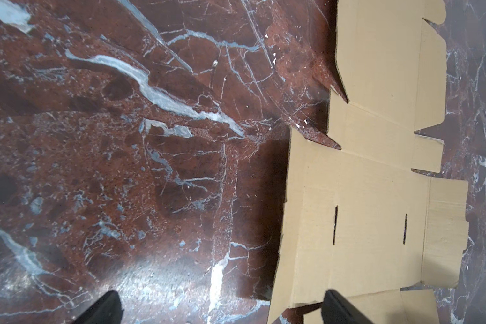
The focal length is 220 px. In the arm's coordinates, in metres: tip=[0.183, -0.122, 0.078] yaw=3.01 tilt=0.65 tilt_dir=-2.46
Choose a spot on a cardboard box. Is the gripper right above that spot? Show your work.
Cardboard box: pixel (376, 227)
Spot straight below the gripper: (177, 252)
Gap right in the image ≈ 0.240 m
Gap up in the image ≈ -0.006 m (measured in the arm's xy plane; from this camera angle, the point appears above the landing spot)
Image right, in the arm's axes = (cos(yaw), sin(yaw)) = (cos(3.01), sin(3.01)) = (-0.991, 0.131)
Image up, in the arm's axes = (-sin(yaw), cos(yaw)) = (-0.131, -0.991)
Move = gap right · image right + gap up · image up = 0.240 · (-0.991, 0.131) + (-0.006) · (-0.131, -0.991) = (-0.237, 0.037) m
Target = tip + move = (0.183, -0.122) + (-0.237, 0.037) = (-0.054, -0.085) m
Distance to move = √((-0.237)² + 0.037²) = 0.240 m
Lined up (within 0.02 m)? 0.240 ≥ 0.02, so no
